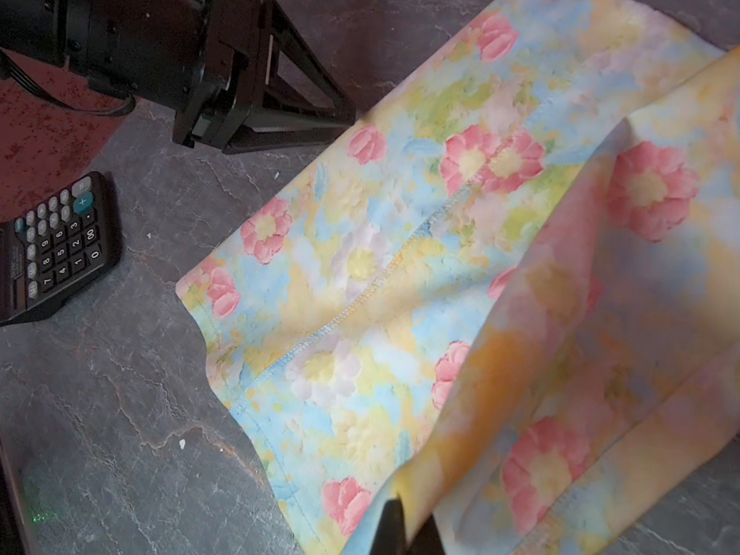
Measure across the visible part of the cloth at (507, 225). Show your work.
Physical size ≈ 28.2 cm
Endpoints: (390, 93), (712, 455)
Apparent size = √((712 − 390)² + (455 − 93)²) = 484 px
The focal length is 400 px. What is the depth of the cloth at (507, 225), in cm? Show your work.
Distance from the camera = focal length × physical size / apparent size = 400 × 28.2 / 484 = 23.3 cm
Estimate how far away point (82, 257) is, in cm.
37.5
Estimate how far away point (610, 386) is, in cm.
19.1
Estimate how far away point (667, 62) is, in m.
0.23
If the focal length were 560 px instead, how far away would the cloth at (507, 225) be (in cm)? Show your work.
Distance from the camera = focal length × physical size / apparent size = 560 × 28.2 / 484 = 32.6 cm
